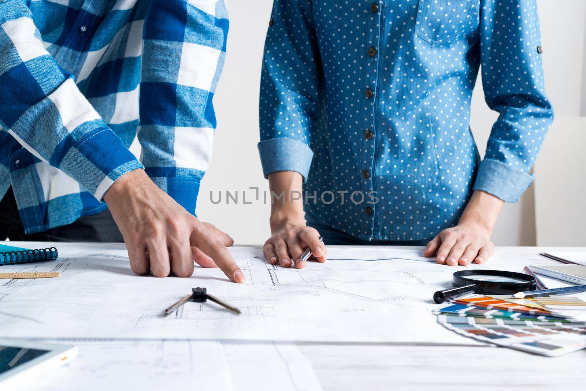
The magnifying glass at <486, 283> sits 0.876 metres from the camera.
